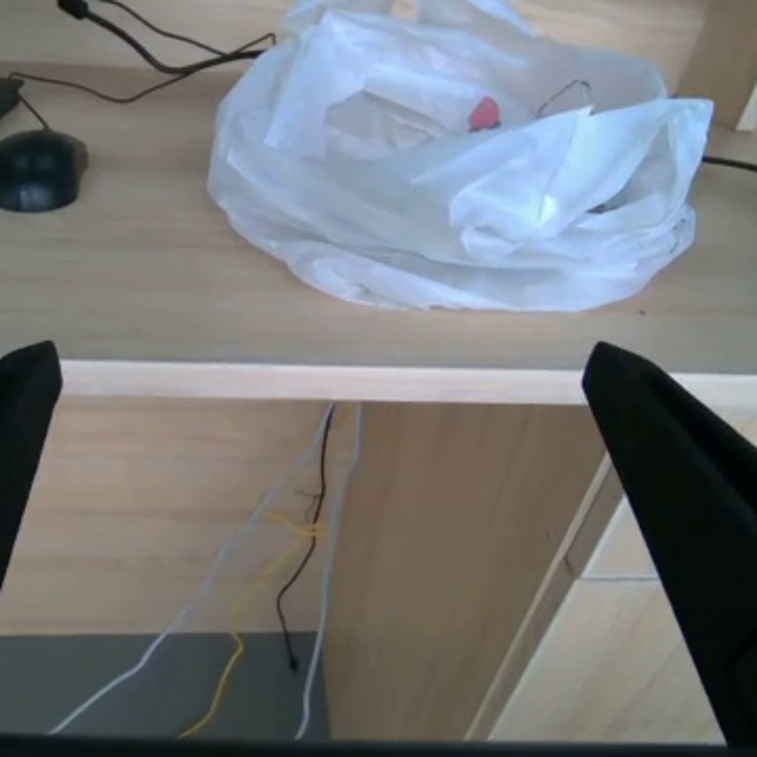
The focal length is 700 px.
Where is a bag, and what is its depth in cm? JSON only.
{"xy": [459, 156], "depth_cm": 31.3}
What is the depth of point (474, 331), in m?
0.33
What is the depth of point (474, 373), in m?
0.30
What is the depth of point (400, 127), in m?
0.54
